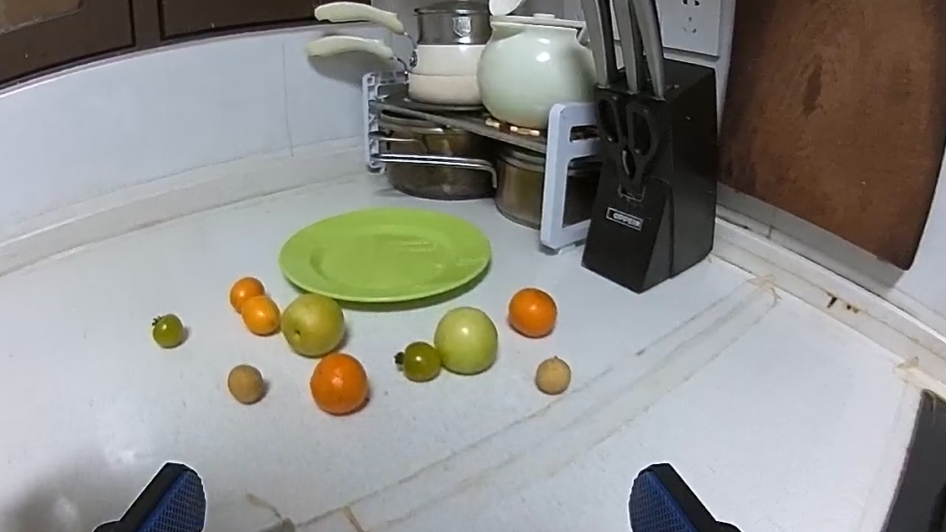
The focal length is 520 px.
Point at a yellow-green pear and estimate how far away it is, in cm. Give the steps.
Position in the image: (312, 324)
Edge pixels: (280, 326), (345, 326)
Apparent size = 345 − 280 = 65 px
Actual size ≈ 5.1 cm
Depth = focal length × actual size ÷ apparent size = 520 × 5.1 ÷ 65 = 40.8 cm
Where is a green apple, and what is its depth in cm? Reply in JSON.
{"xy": [467, 340], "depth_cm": 37.2}
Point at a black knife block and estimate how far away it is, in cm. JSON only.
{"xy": [649, 179], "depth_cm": 44.7}
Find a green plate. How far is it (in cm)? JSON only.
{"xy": [383, 256], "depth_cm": 55.7}
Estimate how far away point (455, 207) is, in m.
0.694
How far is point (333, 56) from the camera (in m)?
0.728
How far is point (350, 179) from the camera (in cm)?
80.7
